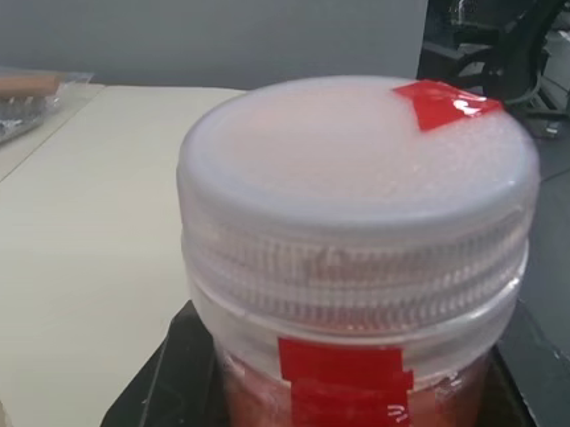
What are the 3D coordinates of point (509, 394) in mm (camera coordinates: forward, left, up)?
(58, -26, -21)

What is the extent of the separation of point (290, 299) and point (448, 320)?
0.017 meters

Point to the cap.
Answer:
[356, 187]

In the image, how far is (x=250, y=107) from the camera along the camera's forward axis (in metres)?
0.067

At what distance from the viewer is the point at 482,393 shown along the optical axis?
6.3 centimetres

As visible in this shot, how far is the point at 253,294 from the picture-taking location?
54 millimetres

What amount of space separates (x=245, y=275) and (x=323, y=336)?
0.010 m

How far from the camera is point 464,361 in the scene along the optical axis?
2.25 inches

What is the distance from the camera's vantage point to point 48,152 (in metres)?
0.485

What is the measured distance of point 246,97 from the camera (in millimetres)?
70

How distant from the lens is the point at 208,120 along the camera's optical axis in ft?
0.214

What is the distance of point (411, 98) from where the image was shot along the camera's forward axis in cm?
6.6

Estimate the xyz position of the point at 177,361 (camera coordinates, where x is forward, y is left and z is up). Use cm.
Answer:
(6.4, 1.3, -1.8)

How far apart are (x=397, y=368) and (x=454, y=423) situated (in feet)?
0.048
